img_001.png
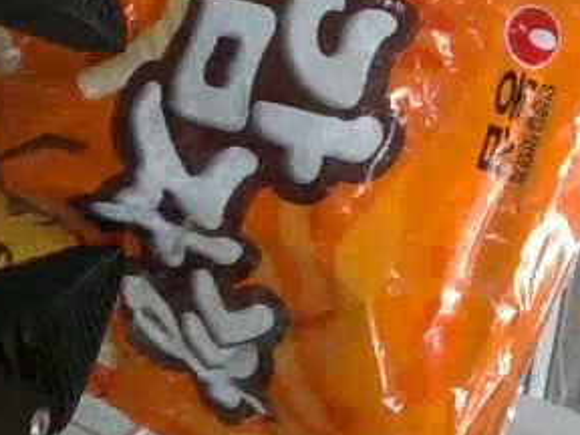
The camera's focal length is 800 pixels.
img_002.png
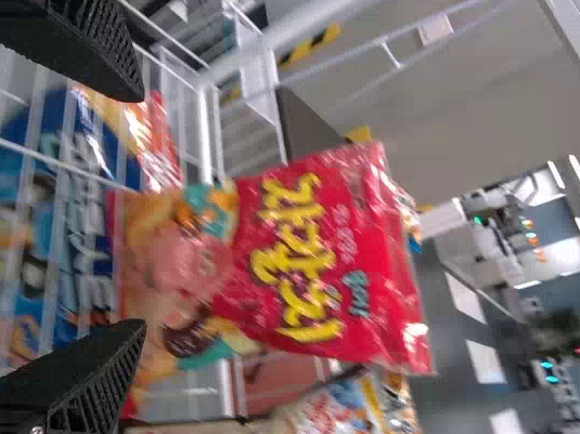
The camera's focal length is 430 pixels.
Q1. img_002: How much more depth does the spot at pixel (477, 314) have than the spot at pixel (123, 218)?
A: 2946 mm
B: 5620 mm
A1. B

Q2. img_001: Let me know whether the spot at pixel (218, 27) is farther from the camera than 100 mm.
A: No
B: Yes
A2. B

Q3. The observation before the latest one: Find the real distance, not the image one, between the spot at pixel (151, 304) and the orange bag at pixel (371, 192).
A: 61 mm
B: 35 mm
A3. A

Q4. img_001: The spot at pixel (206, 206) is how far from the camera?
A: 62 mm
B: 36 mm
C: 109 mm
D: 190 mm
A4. D

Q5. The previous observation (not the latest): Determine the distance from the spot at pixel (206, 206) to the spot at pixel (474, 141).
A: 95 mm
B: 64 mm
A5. B

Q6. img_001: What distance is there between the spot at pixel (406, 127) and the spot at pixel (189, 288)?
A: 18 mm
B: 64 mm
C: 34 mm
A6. B

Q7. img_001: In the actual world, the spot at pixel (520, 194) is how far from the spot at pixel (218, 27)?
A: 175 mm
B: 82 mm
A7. B

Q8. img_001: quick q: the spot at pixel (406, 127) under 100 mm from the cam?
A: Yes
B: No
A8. B

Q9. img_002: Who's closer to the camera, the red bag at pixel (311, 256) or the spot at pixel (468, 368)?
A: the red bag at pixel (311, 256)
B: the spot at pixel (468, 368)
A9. A

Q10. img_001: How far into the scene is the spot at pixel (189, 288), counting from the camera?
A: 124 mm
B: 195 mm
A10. B

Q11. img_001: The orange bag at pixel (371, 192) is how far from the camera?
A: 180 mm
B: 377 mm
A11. A

